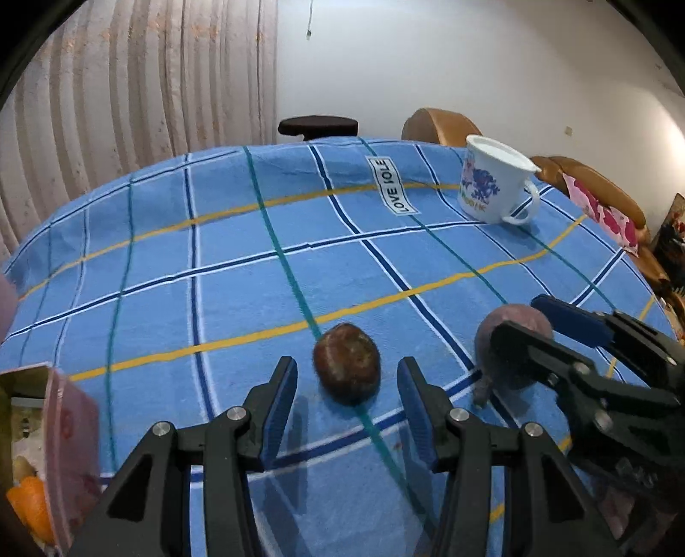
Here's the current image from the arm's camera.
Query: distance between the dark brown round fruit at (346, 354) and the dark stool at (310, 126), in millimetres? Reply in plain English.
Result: Straight-line distance, the dark brown round fruit at (346, 354) to the dark stool at (310, 126): 1949 mm.
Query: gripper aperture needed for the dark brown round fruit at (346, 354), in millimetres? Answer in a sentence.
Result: In reality, the dark brown round fruit at (346, 354) is 34 mm wide.
